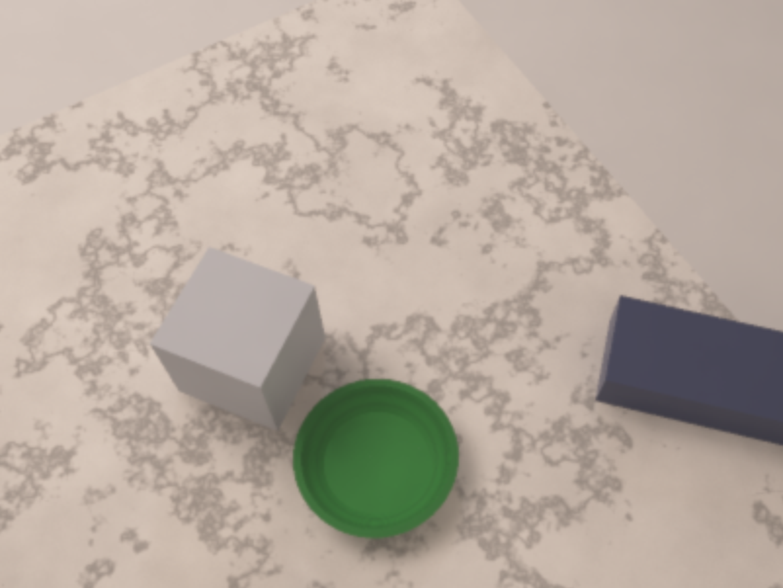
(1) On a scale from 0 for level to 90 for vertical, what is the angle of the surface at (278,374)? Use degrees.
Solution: 89
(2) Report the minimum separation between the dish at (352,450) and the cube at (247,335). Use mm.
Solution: 12
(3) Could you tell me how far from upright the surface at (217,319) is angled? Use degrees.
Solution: 90
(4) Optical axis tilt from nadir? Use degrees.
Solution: 29
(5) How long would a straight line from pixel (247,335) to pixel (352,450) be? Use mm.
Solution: 74
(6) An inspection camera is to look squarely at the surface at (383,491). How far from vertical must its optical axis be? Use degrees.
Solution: 0
